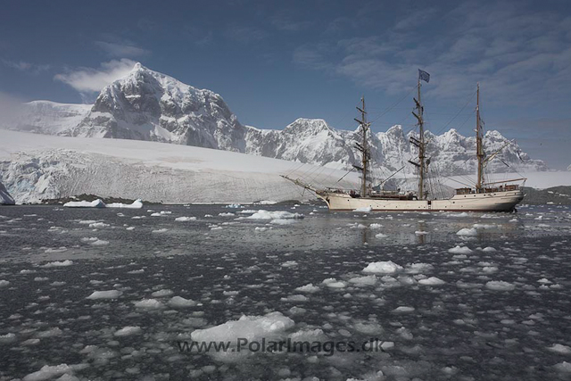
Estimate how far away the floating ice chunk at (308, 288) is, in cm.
566.8
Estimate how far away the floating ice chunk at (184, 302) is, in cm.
488.3
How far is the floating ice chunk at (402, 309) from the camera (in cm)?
455.9
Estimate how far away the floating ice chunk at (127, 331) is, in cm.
383.1
